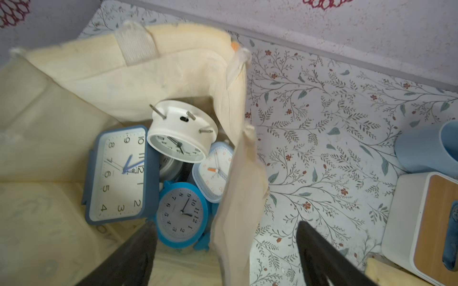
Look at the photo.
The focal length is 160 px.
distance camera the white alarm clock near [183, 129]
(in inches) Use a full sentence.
The white alarm clock near [183, 129] lies at roughly 9.2 in from the camera.
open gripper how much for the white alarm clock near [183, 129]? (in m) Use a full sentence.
The white alarm clock near [183, 129] is roughly 0.097 m across.
